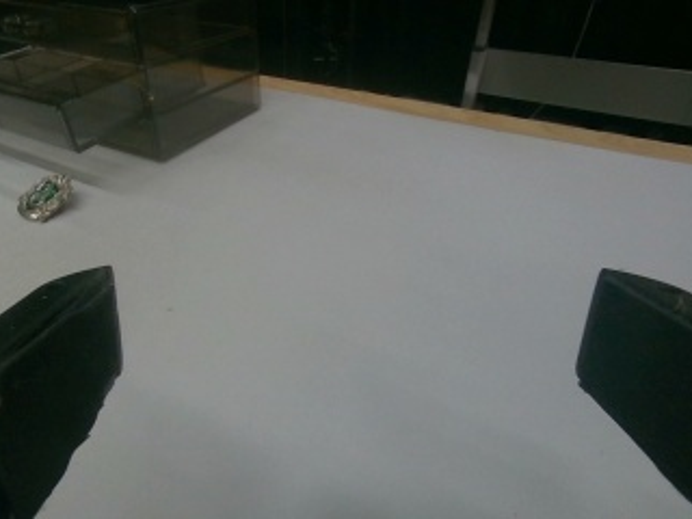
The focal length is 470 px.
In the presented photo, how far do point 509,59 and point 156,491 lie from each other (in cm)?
181.5

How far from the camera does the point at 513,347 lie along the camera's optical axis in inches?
8.49

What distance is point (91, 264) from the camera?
243mm

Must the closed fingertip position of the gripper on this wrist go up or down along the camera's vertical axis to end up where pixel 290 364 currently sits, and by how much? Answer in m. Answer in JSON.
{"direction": "down", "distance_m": 0.038}

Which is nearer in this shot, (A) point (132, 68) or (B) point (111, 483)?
(B) point (111, 483)

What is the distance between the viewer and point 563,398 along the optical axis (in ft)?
0.64

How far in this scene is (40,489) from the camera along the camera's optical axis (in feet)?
0.20

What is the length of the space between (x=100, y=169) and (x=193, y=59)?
0.349 ft

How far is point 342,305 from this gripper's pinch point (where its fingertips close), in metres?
0.12

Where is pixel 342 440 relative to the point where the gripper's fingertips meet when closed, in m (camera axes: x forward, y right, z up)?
(0.060, 0.001, -0.060)

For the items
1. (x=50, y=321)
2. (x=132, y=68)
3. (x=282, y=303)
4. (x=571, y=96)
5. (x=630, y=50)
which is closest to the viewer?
(x=50, y=321)

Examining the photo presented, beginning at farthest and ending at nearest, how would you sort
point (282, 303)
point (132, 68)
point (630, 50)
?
point (630, 50) → point (132, 68) → point (282, 303)

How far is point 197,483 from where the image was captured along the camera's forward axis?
0.16 m

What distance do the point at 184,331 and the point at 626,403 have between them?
174 millimetres

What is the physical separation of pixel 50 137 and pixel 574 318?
315 millimetres

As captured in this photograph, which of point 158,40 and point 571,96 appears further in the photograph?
point 571,96

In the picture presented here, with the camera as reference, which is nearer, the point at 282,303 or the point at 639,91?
the point at 282,303

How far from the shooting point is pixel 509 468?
0.17 meters

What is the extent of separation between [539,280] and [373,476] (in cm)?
14.4

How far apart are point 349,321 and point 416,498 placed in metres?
0.08

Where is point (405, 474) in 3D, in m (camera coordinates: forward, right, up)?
(0.165, 0.020, -0.074)

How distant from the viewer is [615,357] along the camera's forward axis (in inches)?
3.39

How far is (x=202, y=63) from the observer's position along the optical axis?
344 millimetres

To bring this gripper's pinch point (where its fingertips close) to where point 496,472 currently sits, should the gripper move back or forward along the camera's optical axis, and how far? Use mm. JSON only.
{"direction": "forward", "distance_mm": 55}

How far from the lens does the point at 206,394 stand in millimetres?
184

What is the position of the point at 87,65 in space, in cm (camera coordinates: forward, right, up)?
(31.9, -18.6, 13.9)

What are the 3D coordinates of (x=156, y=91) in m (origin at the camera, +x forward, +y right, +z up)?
(0.314, -0.132, 0.117)
